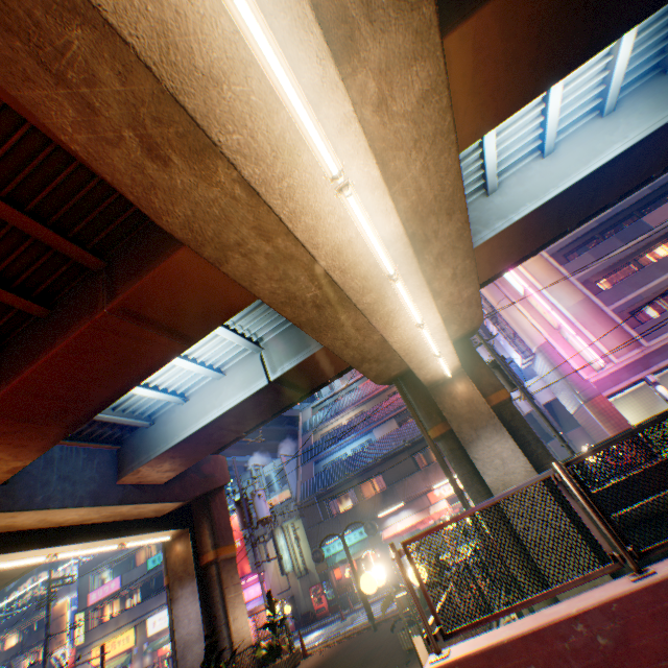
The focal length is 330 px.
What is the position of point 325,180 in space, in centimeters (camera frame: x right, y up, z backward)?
(-12, 203, -440)

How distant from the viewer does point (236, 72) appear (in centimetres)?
318

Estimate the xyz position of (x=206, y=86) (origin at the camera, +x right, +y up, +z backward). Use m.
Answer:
(-1.21, 2.35, -3.17)

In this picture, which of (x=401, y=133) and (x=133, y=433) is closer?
(x=401, y=133)

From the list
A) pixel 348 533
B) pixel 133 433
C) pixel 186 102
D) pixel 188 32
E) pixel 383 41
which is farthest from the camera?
pixel 348 533

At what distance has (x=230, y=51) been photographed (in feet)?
9.99

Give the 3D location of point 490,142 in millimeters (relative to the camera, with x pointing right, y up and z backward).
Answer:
(3916, 4807, -8383)

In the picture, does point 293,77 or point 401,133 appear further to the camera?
point 401,133

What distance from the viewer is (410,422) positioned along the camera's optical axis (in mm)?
26016

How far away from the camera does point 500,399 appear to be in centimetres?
1205

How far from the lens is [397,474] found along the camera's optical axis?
83.2 ft

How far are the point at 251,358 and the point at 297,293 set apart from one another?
216 inches

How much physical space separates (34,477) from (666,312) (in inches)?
1291

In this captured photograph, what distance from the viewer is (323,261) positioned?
554 cm

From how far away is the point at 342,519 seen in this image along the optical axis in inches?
968

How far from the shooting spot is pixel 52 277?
7.12 meters

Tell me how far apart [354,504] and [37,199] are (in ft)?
87.2

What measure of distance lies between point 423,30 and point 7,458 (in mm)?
12761

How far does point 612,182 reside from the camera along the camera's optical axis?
31.4ft

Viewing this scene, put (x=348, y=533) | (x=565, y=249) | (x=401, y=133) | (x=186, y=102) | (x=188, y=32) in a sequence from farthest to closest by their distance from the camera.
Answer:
(x=565, y=249) > (x=348, y=533) > (x=401, y=133) > (x=186, y=102) > (x=188, y=32)

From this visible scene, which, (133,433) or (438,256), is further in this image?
(133,433)

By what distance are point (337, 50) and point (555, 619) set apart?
689 cm

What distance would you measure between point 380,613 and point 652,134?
2199 centimetres
